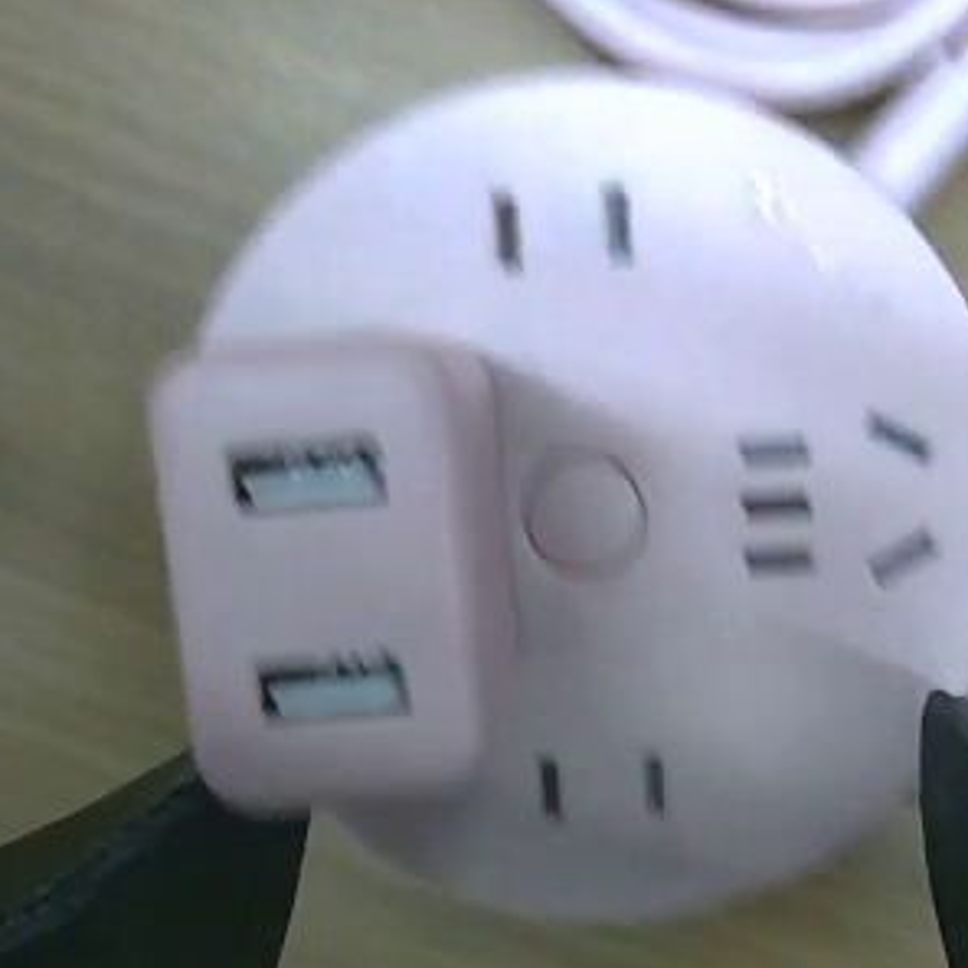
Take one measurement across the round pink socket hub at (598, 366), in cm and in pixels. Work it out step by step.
Physical span ~ 9.8 cm
Opposite edges: (513, 82), (755, 890)
Apparent span = sqrt((755 - 513)**2 + (890 - 82)**2) = 843 px
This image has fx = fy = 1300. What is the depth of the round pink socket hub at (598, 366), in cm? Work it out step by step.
Distance = focal length * physical span / apparent span = 1300 * 9.8 / 843 = 15.1 cm
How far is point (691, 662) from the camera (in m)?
0.15
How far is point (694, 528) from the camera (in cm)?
15.0
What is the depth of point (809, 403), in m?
0.15
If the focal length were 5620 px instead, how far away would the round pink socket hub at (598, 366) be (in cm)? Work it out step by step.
Distance = focal length * physical span / apparent span = 5620 * 9.8 / 843 = 65.3 cm
